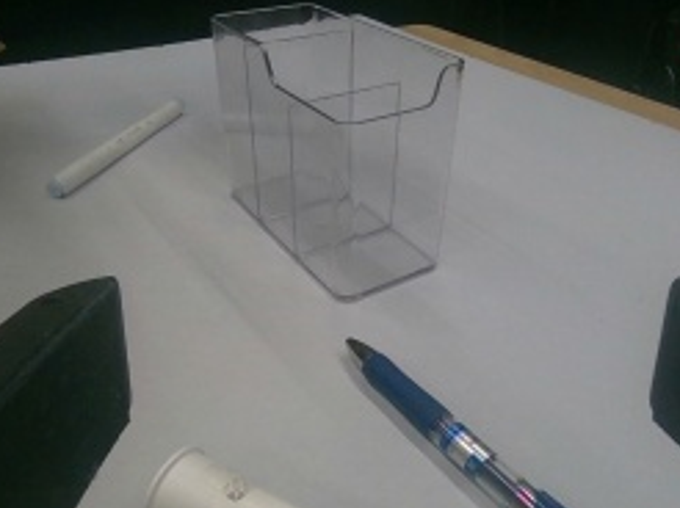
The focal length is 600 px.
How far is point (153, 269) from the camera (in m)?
0.297
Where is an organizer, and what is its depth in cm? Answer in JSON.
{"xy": [333, 189], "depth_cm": 24.3}
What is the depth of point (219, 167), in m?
0.392
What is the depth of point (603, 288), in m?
0.284
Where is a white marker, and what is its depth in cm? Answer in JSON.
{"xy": [111, 150], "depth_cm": 39.0}
